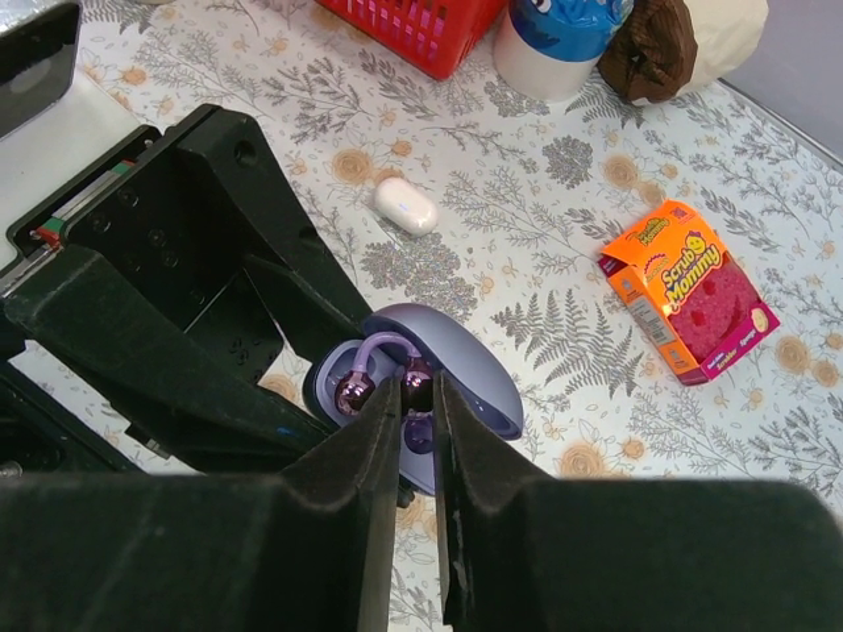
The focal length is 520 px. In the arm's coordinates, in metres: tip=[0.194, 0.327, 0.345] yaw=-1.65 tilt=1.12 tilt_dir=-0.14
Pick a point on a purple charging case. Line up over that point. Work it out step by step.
Purple charging case: at (443, 341)
Going straight down, the gripper lands at: (416, 389)
Offset right in the image ≈ 0.008 m
Offset up in the image ≈ 0.014 m
Image right, in the arm's axes = (cos(yaw), sin(yaw)) = (cos(-1.65), sin(-1.65)) = (-0.079, -0.997)
Image up, in the arm's axes = (-sin(yaw), cos(yaw)) = (0.997, -0.079)
Move = offset right × image right + offset up × image up = 0.008 × (-0.079, -0.997) + 0.014 × (0.997, -0.079) = (0.013, -0.009) m
Goal = tip + move = (0.194, 0.327) + (0.013, -0.009) = (0.207, 0.318) m
Distance to move = √(0.013² + (-0.009)²) = 0.016 m
Lined up before the move (within 0.02 m)? 0.016 < 0.02, so yes
